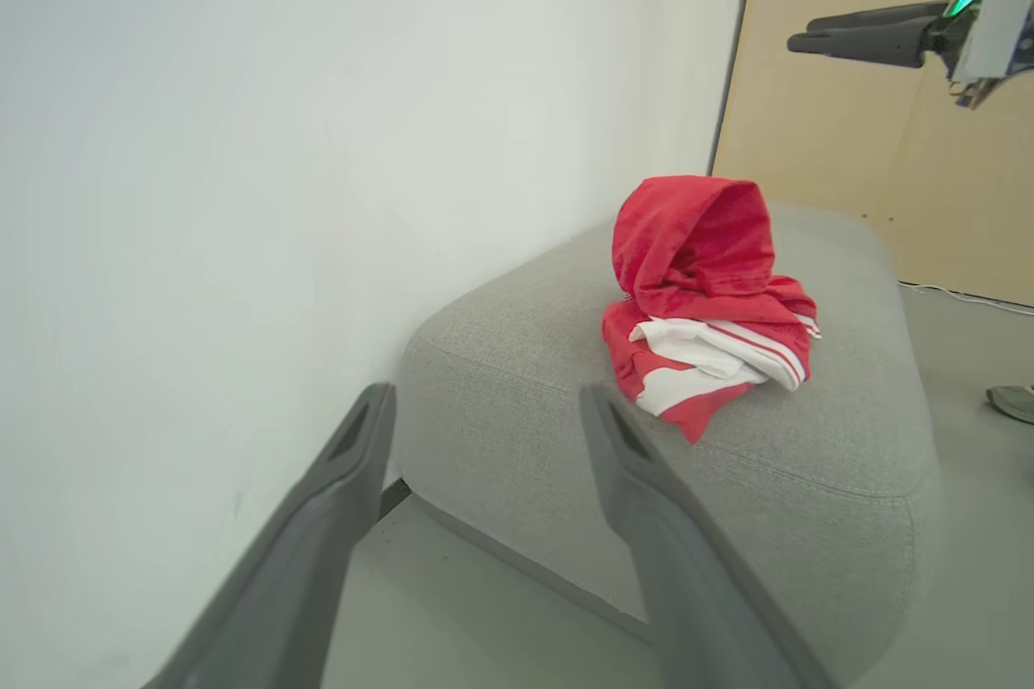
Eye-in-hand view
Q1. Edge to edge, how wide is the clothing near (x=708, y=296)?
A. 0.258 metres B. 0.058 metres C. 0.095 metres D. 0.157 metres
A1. D

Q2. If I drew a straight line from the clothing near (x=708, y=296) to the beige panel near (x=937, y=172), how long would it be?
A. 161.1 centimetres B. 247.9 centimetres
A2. A

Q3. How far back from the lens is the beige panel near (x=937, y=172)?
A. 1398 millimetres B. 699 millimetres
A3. A

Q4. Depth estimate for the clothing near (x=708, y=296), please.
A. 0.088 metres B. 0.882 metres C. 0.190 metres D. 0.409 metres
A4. D

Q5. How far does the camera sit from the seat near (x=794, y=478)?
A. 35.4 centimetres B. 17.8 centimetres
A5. A

